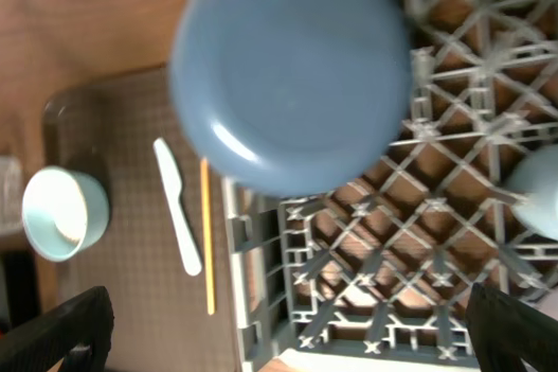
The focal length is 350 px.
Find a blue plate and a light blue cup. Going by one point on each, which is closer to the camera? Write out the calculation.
Blue plate: at (289, 68), depth ≈ 23.7 cm
Light blue cup: at (58, 186), depth ≈ 45.9 cm
Compare the depths: 23.7 < 45.9
Closer: blue plate
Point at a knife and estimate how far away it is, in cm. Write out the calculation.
Location: (172, 179)
Edges: (161, 138), (195, 275)
Span in pixels = √((195 − 161)² + (275 − 138)²) = 141 px
True span ≈ 17.3 cm
Depth = focal length × true span ÷ span in pixels = 350 × 17.3 ÷ 141 = 42.9 cm
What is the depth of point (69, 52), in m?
0.479
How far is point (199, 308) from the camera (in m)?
0.420
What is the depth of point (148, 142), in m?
0.434
